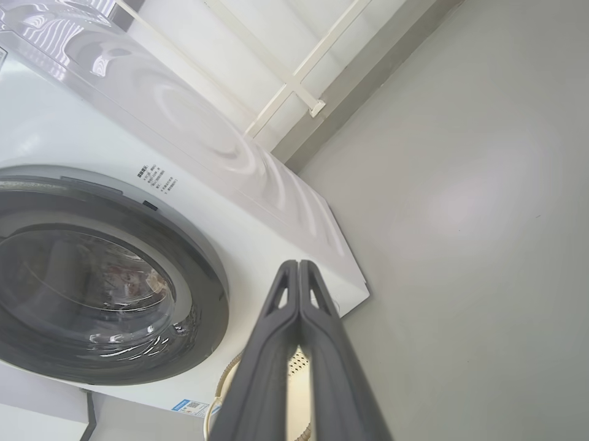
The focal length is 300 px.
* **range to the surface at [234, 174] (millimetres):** 558
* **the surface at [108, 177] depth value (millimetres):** 413
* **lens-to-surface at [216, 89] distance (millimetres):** 1365
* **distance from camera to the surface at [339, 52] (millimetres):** 1381
